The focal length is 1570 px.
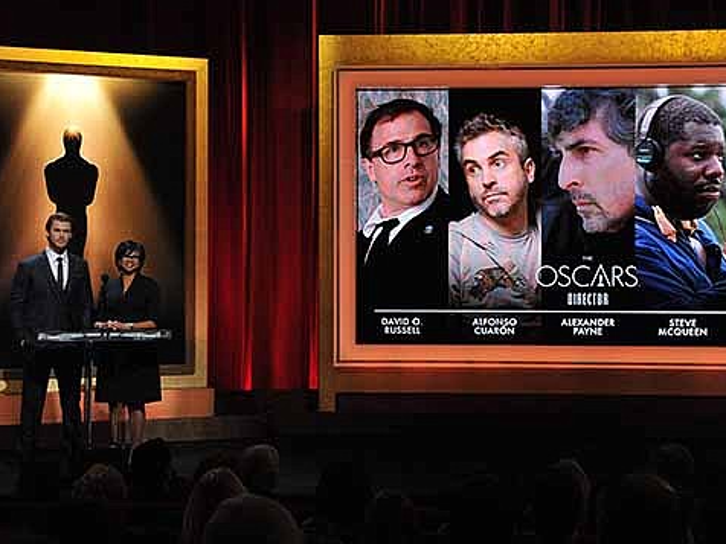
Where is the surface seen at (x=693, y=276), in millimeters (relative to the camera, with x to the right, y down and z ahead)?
(1974, 28, 9356)

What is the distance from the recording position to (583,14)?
9.96m

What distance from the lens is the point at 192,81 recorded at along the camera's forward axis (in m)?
9.96

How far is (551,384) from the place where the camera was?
9.51 m

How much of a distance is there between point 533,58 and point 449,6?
881 millimetres

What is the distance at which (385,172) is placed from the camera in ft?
31.7

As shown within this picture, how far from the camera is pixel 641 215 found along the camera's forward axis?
9.44 m

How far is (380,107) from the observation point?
31.8ft

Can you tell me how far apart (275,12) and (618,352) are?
3193 mm

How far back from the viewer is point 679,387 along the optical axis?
30.8 ft

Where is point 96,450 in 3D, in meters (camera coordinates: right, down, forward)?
(-1.32, 0.89, 7.84)

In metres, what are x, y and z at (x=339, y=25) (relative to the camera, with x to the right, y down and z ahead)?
(-0.15, -1.62, 10.30)

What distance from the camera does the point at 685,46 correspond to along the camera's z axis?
9431 mm

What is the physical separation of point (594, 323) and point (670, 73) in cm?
158

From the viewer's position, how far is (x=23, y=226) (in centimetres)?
951

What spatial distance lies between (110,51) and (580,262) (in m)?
3.30

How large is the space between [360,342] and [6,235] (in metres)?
2.23

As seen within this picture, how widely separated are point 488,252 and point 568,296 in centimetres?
55
